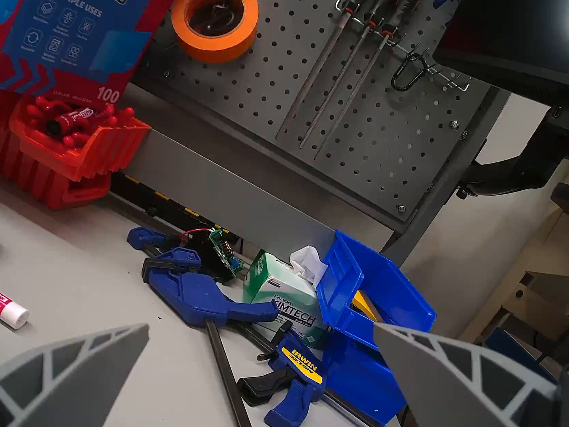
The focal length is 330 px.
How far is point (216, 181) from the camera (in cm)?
49.4
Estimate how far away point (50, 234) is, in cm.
39.4
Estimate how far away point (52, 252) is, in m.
0.37
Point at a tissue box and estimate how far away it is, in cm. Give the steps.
Location: (272, 278)
Opposite edges: (272, 331), (299, 277)
Size in the image = √((299 - 272)² + (331 - 277)²) = 60 px
Physical size ≈ 8.4 cm
Distance from the camera = focal length × physical size / size in the image = 330 × 8.4 / 60 = 46.2 cm
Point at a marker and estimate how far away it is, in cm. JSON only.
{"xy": [8, 311], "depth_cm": 24.5}
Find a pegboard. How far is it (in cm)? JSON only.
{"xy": [393, 141], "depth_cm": 49.6}
